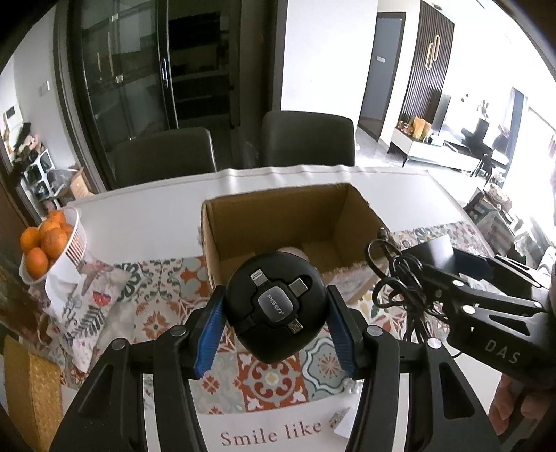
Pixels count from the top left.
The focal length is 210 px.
pixel 111,174 depth estimate: 135.5 cm.
farther from camera (pixel 181,258 vs pixel 218,350): Pixel 181,258.
camera depth of pixel 319,266: 39.1 cm.
pixel 181,258 → pixel 111,174 length: 163.6 cm.
nearer item, pixel 226,330 vs pixel 295,112: Pixel 226,330.
pixel 239,177 camera range: 58.2 cm.
